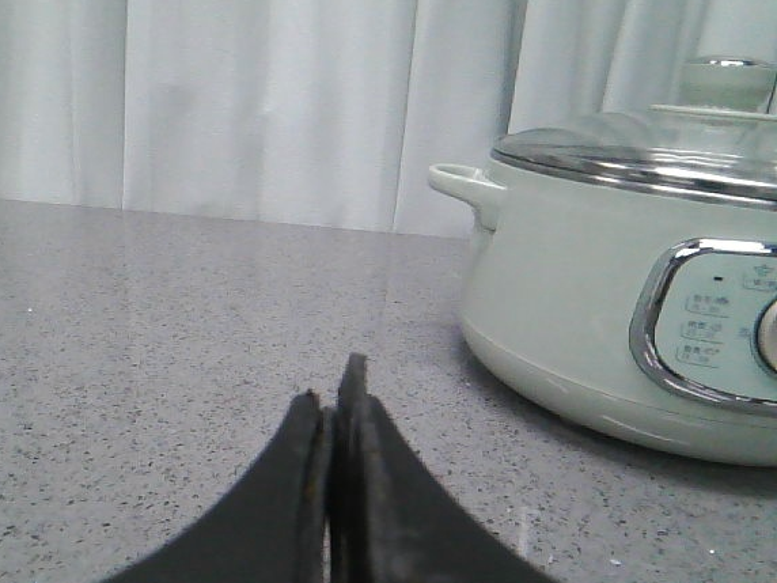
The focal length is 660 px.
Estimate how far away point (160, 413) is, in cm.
33.9
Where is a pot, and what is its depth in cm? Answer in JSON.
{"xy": [621, 280], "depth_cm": 30.4}
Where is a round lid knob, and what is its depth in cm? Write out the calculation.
Pixel: (715, 82)
Edges: (725, 107), (730, 57)
Apparent span = sqrt((730 - 725)^2 + (107 - 57)^2) = 50 px
Physical span ≈ 2.6 cm
Depth = focal length * physical span / apparent span = 660 * 2.6 / 50 = 34.3 cm
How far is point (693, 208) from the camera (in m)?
0.29
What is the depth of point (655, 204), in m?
0.29
